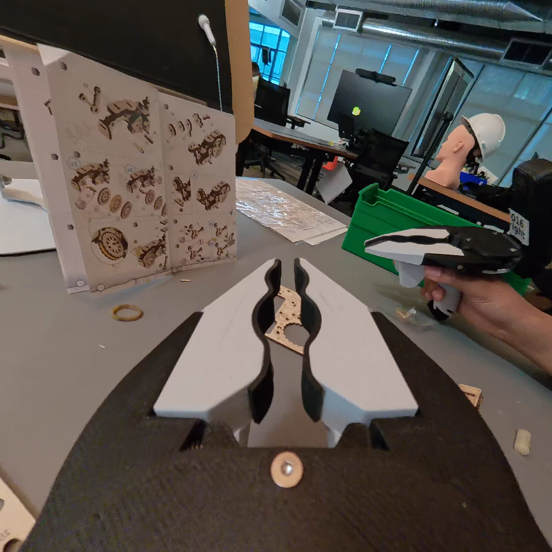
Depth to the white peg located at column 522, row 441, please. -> around 218 millimeters
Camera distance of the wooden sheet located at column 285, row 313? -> around 285 millimeters
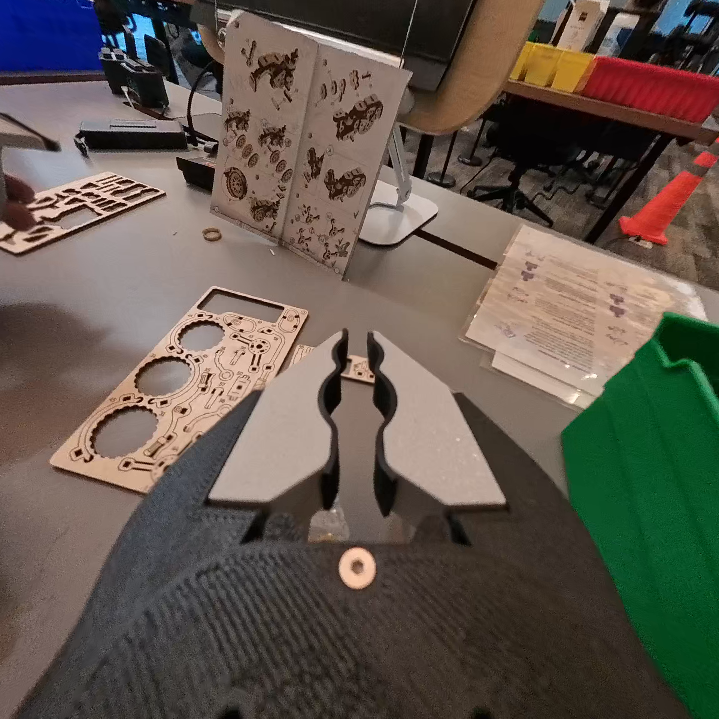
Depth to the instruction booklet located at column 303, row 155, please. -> around 281 millimeters
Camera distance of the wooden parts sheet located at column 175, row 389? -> around 202 millimeters
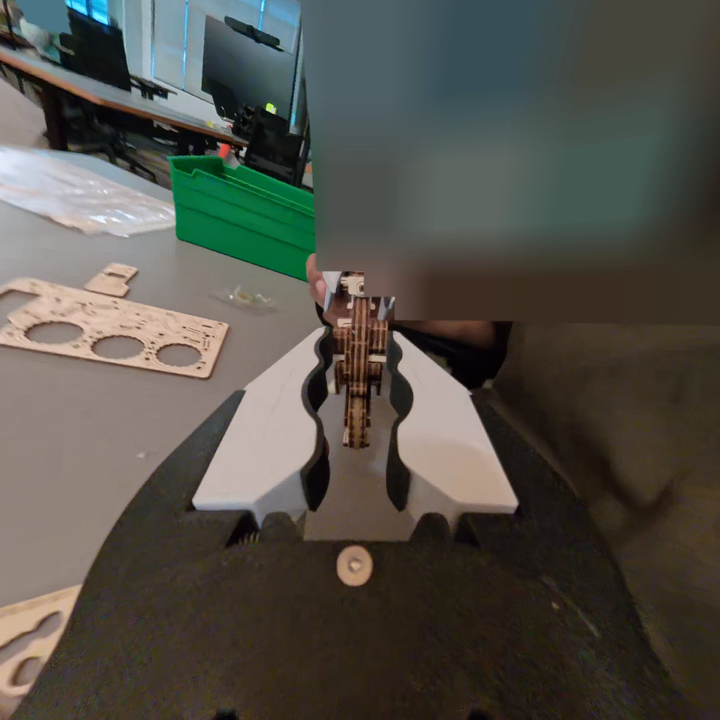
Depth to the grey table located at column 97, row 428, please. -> around 182 millimeters
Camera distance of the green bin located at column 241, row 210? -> around 422 millimeters
